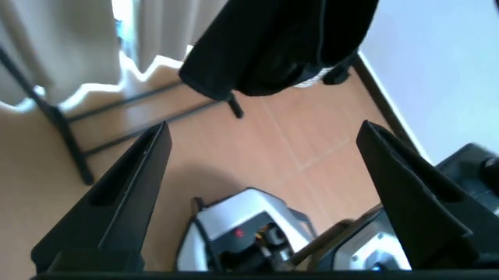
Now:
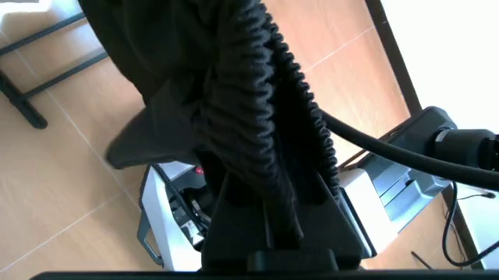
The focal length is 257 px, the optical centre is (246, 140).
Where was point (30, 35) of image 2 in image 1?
[103, 107]
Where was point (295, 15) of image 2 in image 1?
[315, 107]
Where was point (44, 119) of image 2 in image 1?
[93, 176]
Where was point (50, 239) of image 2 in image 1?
out of view
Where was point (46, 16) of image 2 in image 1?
[119, 95]
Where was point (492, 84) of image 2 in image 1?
out of view
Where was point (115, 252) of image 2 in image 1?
out of view
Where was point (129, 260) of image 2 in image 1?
out of view
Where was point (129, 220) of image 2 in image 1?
out of view
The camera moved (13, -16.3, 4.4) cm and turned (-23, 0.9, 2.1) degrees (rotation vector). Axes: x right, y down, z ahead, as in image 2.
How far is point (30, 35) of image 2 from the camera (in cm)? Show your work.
In image 1: (103, 107)
Lens distortion: small
With the camera's turn undone = (103, 107) rotated by (23, -0.9, -2.1) degrees = (73, -5)
Shift in x = 73 - 30 = 43 px
Pixels from centre = 73 - 246 = -173 px
Depth = (focal length × move right - pixels from centre × move ahead) / shift = (257 × 13 - (-173) × 4.4) / 43 = (3341 - (-761.2)) / 43 = 4102.2 / 43 = 95.4 cm
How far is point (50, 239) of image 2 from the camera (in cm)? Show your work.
In image 1: out of view, so can't triangulate
Depth ≈ 99.2 cm
